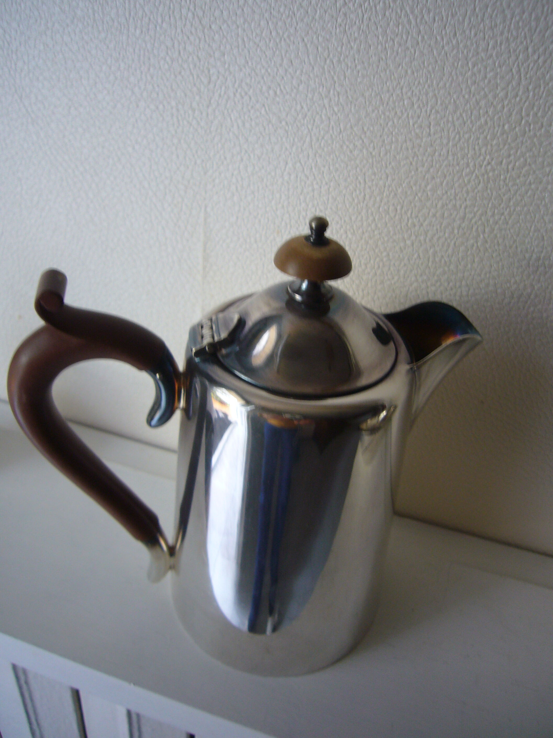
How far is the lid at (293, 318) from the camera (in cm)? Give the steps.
Edges: (192, 350), (327, 223)
True size: about 6.3 cm
Apparent size = sqrt((327 - 192)^2 + (350 - 223)^2) = 185 px
Focal length: about 600 px
Depth = focal length * true size / apparent size = 600 * 6.3 / 185 = 20.4 cm
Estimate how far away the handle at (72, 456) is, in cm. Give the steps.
Edges: (48, 270), (156, 581)
True size: about 13.1 cm
Apparent size = sqrt((156 - 48)^2 + (581 - 270)^2) = 329 px
Depth = focal length * true size / apparent size = 600 * 13.1 / 329 = 23.9 cm
